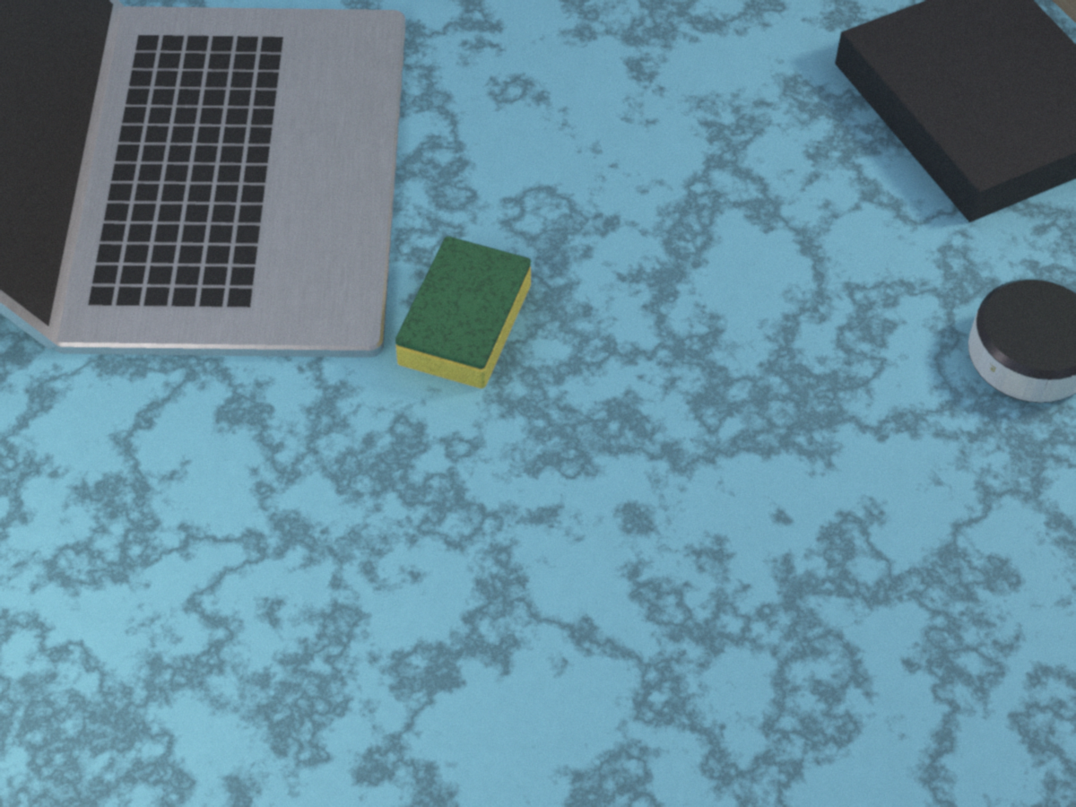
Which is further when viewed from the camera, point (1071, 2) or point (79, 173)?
point (1071, 2)

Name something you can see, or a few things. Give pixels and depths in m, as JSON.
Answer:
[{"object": "laptop", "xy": [197, 177], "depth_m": 1.343}, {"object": "can", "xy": [1027, 340], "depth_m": 1.238}]

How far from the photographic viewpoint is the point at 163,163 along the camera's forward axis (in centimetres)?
135.1

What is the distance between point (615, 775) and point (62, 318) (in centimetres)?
49.4

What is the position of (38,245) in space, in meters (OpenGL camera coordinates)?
(-0.341, 0.108, -1.269)

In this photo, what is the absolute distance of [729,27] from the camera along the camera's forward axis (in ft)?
4.779

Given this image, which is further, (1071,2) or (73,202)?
(1071,2)

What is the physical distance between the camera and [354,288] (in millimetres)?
1286

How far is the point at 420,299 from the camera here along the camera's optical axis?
1260mm

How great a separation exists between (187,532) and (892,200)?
0.560 m

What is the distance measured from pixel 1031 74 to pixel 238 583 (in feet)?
2.276

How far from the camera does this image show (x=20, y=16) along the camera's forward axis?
132.6 cm

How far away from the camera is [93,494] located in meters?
1.201

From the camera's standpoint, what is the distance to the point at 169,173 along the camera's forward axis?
1344 millimetres

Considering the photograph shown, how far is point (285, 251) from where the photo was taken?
4.280 feet

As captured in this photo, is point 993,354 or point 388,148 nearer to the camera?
point 993,354

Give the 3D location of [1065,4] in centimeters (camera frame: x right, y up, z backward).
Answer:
(50.2, 37.9, -177.0)

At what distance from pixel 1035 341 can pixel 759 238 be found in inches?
8.32
